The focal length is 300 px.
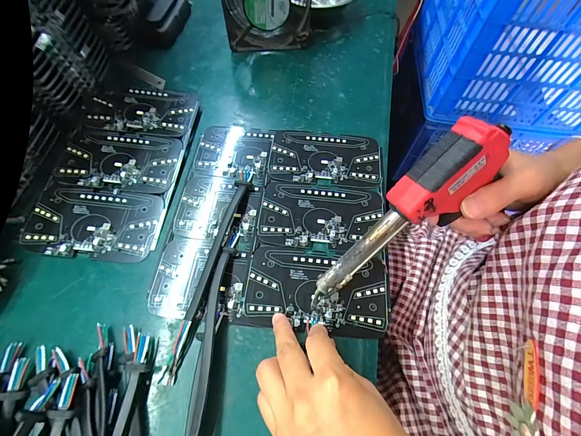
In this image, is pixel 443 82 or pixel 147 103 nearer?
pixel 147 103

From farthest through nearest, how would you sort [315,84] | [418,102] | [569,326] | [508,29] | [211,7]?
1. [418,102]
2. [508,29]
3. [211,7]
4. [315,84]
5. [569,326]

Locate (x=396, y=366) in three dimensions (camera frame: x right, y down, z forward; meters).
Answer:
(0.122, 0.171, 0.345)

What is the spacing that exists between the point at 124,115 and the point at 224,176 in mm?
153

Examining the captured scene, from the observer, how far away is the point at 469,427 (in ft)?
0.945

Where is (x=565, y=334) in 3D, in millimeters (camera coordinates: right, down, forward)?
(161, 68, 176)

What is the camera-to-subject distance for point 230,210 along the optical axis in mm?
325

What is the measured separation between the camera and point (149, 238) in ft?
1.006

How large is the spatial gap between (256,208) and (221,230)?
0.144 feet

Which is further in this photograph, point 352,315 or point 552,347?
point 352,315

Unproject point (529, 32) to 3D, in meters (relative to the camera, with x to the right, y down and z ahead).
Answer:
(0.485, -0.375, 0.608)

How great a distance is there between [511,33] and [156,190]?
0.749 meters

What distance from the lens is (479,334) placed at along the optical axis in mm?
267

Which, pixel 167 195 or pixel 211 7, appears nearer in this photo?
pixel 167 195

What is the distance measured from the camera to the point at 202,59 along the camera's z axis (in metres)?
0.444

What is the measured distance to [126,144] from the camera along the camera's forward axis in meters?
0.353

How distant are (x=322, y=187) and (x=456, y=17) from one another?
70.2cm

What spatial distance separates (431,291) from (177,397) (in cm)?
30.6

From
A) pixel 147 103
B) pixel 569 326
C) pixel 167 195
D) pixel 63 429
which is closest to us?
pixel 569 326

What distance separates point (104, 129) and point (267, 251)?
252 millimetres

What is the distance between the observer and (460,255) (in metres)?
0.375

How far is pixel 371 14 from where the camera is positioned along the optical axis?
48.5cm

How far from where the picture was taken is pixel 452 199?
0.226m
